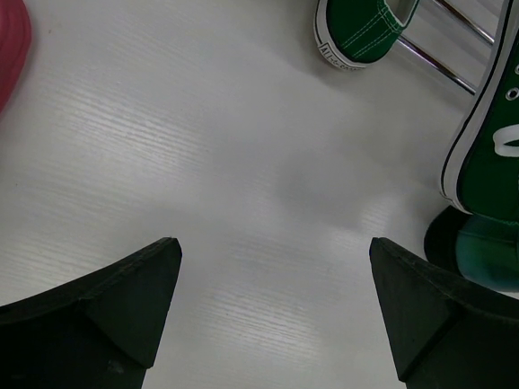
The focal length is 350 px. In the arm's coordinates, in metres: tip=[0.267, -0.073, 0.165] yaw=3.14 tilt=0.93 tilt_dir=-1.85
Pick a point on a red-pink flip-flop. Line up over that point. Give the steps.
Red-pink flip-flop: pixel (14, 30)
Going straight down, the gripper lands at: (216, 224)
Error right in the image ≈ -0.132 m
Error up in the image ≈ 0.130 m
Image right, in the arm's axes = (cos(yaw), sin(yaw)) = (cos(3.14), sin(3.14)) = (-1.000, 0.002)
Image up, in the arm's axes = (-sin(yaw), cos(yaw)) = (-0.002, -1.000)
Move = error right * image right + error up * image up = -0.132 * (-1.000, 0.002) + 0.130 * (-0.002, -1.000) = (0.132, -0.130) m
New position = tip + move = (0.267, -0.073) + (0.132, -0.130) = (0.399, -0.203) m
Length of the move = sqrt(0.132^2 + (-0.130)^2) = 0.185 m
Lined up before moving (within 0.02 m)? 0.185 >= 0.02, so no
